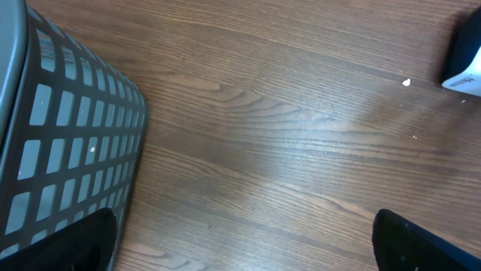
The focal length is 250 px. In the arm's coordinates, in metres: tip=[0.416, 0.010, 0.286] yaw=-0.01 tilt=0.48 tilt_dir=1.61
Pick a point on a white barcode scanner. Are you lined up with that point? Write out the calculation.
White barcode scanner: at (461, 76)
Spot straight below the gripper: (244, 161)
Gap right in the picture ~ 0.295 m
Gap up in the picture ~ 0.124 m
Picture right, in the arm's axes = (cos(yaw), sin(yaw)) = (cos(-0.01), sin(-0.01)) = (1.000, -0.010)
Picture up, in the arm's axes = (-sin(yaw), cos(yaw)) = (0.010, 1.000)
Move = gap right * picture right + gap up * picture up = 0.295 * (1.000, -0.010) + 0.124 * (0.010, 1.000) = (0.296, 0.121) m
New position = tip + move = (0.416, 0.010) + (0.296, 0.121) = (0.712, 0.131) m
Distance to move = sqrt(0.296**2 + 0.121**2) = 0.320 m
Lined up (within 0.02 m)? 0.320 >= 0.02, so no
